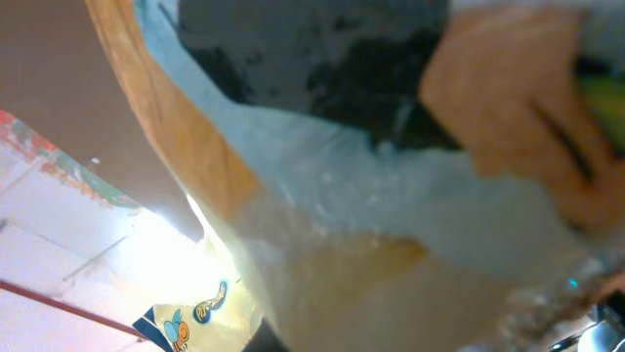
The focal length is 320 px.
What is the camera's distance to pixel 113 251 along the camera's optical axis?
110.66 inches

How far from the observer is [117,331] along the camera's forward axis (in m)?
2.270

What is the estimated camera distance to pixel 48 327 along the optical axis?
6.596 feet

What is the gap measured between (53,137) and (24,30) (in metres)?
0.258

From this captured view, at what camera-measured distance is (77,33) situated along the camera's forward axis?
678 millimetres

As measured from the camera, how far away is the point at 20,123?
222.6 cm

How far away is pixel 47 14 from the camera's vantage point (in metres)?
0.647

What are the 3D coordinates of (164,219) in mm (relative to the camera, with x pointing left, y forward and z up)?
(472, 1026, -145)

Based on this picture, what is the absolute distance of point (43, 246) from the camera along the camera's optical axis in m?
2.571

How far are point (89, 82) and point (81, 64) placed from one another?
44 mm

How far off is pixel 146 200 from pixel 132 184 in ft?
0.236

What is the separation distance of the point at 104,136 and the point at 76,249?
2.539 meters

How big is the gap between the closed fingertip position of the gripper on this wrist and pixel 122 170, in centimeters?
95.9

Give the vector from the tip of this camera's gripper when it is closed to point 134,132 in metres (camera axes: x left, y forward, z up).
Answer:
(0.465, 0.742, 0.147)

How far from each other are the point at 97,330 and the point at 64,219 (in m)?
1.000

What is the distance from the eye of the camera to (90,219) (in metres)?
2.696

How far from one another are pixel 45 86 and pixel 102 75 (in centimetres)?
13.1

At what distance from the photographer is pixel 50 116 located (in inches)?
30.46

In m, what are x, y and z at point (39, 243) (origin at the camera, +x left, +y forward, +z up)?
(2.214, 2.570, -0.566)

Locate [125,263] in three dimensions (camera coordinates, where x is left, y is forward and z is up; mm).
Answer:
(1678, 2865, -807)
